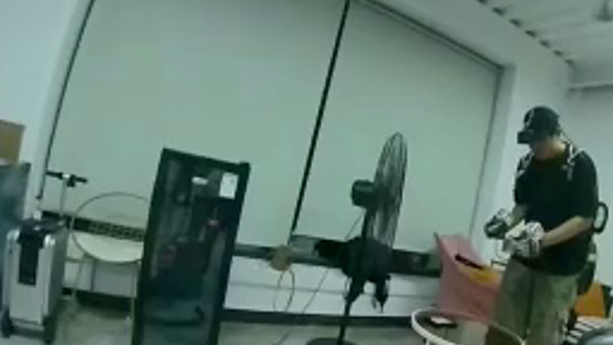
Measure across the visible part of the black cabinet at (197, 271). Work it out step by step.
True size ≈ 39.7 cm
Edges: (141, 261), (229, 277)
Apparent size = √((229 - 141)² + (277 - 261)²) = 89 px
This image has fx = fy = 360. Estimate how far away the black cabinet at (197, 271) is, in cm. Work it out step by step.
Depth = focal length · true size / apparent size = 360 · 39.7 / 89 = 160.6 cm
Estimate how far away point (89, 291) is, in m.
1.945
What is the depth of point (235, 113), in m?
2.552
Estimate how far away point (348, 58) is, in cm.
290.8
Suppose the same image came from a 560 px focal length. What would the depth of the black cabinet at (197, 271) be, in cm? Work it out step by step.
Depth = focal length · true size / apparent size = 560 · 39.7 / 89 = 249.8 cm
